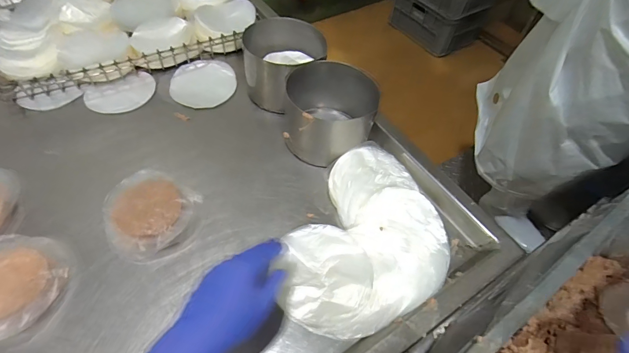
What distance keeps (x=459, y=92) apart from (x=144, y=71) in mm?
1874

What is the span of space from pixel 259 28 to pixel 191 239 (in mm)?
383

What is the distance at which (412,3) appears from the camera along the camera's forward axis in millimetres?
2053

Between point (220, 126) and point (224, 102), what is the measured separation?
0.200 ft

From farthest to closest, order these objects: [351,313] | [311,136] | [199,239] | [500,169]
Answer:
[500,169]
[311,136]
[199,239]
[351,313]

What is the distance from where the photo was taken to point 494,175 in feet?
2.97

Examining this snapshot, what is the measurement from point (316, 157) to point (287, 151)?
5.4cm

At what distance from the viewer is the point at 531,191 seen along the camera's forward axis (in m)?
0.86

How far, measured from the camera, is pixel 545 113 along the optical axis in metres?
0.72

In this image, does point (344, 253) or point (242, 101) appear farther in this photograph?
point (242, 101)

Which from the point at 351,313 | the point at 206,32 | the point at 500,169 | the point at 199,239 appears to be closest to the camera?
the point at 351,313

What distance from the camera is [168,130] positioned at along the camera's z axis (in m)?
0.59

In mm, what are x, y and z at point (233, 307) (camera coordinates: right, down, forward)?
(-77, 125, 321)

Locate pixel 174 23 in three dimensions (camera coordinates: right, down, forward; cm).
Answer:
(-29.7, -32.6, 71.9)

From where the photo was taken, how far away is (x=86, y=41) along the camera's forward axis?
0.67m

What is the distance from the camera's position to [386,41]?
2.25 meters

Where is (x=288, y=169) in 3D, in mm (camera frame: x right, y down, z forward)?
(-43, -11, 559)

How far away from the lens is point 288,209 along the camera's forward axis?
1.678ft

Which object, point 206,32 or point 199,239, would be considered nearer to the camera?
point 199,239

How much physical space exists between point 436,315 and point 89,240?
47.2 centimetres

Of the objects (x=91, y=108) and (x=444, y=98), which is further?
(x=444, y=98)

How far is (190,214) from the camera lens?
471 mm

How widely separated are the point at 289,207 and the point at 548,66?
2.045ft
